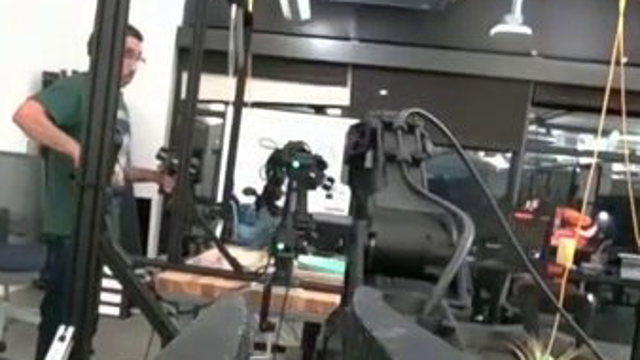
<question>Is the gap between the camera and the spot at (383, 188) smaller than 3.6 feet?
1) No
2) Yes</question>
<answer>2)</answer>
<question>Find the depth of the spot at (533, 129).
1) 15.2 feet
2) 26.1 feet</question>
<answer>1)</answer>
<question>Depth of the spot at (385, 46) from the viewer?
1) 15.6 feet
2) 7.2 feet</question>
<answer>1)</answer>
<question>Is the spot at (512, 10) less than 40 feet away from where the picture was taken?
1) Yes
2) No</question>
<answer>1)</answer>
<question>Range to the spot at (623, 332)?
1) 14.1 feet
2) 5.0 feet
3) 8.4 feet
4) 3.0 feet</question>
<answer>1)</answer>
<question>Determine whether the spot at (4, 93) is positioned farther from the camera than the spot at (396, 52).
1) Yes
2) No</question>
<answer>2)</answer>
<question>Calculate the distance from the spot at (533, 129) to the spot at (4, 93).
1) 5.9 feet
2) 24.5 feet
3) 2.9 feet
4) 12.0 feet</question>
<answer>4)</answer>
